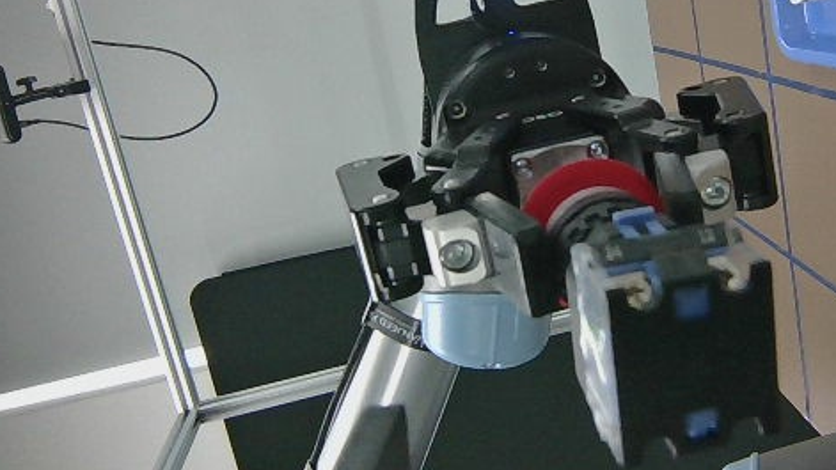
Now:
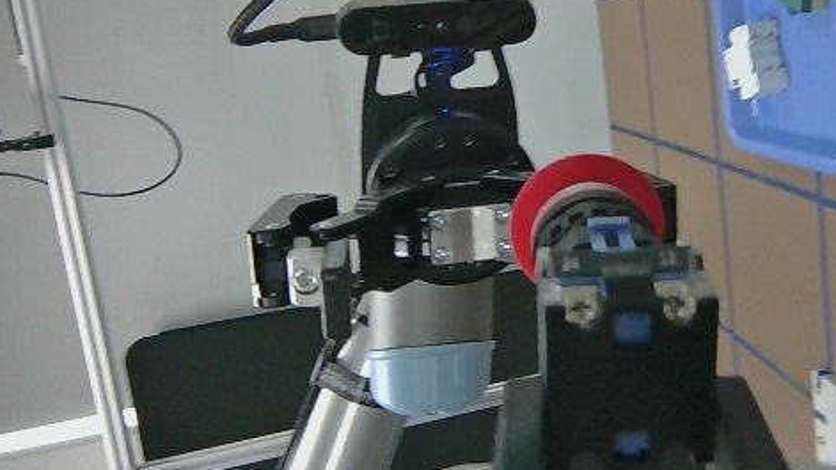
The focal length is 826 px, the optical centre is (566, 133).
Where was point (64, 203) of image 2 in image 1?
[106, 148]
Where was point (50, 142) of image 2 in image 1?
[86, 87]
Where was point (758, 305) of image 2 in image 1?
[816, 226]
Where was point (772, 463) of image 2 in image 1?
on the gripper
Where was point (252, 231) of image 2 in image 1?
moved
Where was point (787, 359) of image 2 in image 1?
out of view
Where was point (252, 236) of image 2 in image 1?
moved
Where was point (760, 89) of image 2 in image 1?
out of view
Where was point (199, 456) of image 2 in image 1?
[260, 395]
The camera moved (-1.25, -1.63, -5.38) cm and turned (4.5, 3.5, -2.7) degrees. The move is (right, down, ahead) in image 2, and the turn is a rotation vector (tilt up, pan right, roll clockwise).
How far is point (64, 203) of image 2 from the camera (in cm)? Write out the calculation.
In image 1: (106, 148)
Lens distortion: small
Without the rotation = (106, 148) rotated by (-4.5, -3.5, 2.7) degrees = (34, 191)
Shift in x = 34 - 64 = -30 px
Pixels from centre = 34 - 566 = -532 px
Depth = (focal length * move right - pixels from centre * move ahead) / shift = (826 * (-1.25) - (-532) * (-5.38)) / (-30) = (-1032.5 - 2862.16) / (-30) = -3894.66 / (-30) = 129.8 cm
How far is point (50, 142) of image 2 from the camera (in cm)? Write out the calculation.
In image 1: (86, 87)
Lens distortion: small
Without the rotation = (86, 87) rotated by (-4.5, -3.5, 2.7) degrees = (19, 127)
Shift in x = 19 - 50 = -31 px
Pixels from centre = 19 - 566 = -547 px
Depth = (focal length * move right - pixels from centre * move ahead) / shift = (826 * (-1.25) - (-547) * (-5.38)) / (-31) = (-1032.5 - 2942.86) / (-31) = -3975.36 / (-31) = 128.2 cm
